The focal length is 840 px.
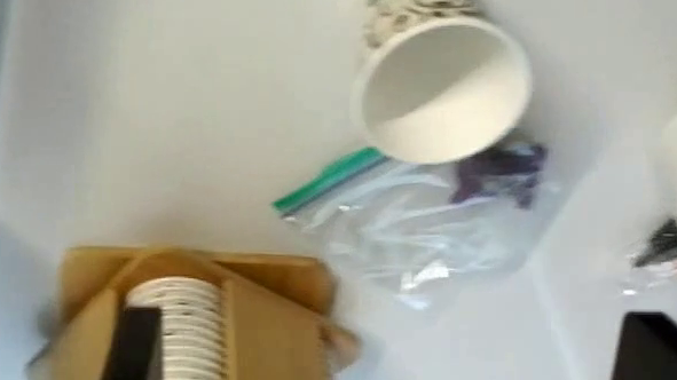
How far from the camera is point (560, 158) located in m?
0.639

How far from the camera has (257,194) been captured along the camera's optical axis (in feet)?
2.056

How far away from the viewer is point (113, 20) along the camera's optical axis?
514 mm

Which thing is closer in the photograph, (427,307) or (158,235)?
(158,235)

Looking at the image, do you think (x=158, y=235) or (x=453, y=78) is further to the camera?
(x=158, y=235)

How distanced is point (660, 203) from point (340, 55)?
0.292 metres

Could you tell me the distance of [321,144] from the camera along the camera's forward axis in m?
0.603

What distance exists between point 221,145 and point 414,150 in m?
0.163

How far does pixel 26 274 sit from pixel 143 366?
57.6 centimetres

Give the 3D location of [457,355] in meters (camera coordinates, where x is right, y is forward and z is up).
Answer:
(0.108, 0.790, -0.154)

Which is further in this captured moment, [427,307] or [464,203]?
[427,307]

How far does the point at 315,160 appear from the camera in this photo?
613 millimetres

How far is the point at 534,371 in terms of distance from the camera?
81.9 cm

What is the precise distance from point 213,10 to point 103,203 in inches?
7.20

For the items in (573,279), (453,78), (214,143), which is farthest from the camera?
(573,279)

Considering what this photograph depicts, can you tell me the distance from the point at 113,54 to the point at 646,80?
0.353 m

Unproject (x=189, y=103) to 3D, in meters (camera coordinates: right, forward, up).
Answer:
(-0.101, 0.564, 0.058)

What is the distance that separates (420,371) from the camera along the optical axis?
0.801 metres

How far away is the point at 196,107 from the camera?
0.566 m

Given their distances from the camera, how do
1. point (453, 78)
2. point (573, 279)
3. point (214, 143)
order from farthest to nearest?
point (573, 279)
point (214, 143)
point (453, 78)

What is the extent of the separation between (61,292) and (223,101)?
0.775ft

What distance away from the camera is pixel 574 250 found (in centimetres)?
70.9

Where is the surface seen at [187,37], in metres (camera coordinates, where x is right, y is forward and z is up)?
(-0.096, 0.530, 0.096)
